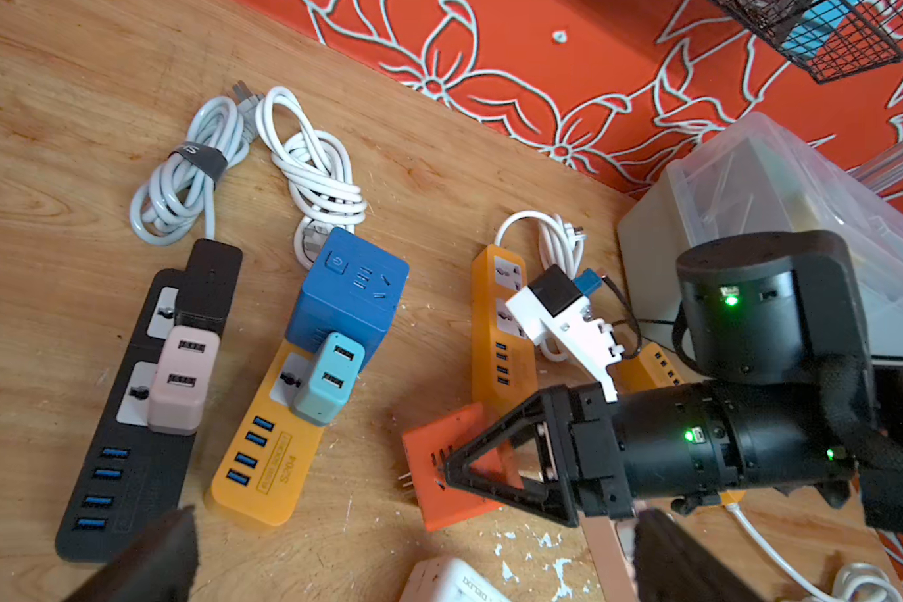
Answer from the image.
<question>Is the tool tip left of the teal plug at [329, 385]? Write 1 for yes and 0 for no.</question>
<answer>0</answer>
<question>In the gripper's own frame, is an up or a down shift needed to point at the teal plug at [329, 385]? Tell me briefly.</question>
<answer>You'd move down.</answer>
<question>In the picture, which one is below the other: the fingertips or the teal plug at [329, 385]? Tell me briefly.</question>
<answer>In the picture, the fingertips are below the teal plug at [329, 385].</answer>
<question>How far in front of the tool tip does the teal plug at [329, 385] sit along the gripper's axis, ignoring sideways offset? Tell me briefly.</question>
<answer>14.0 centimeters along the approach axis.</answer>
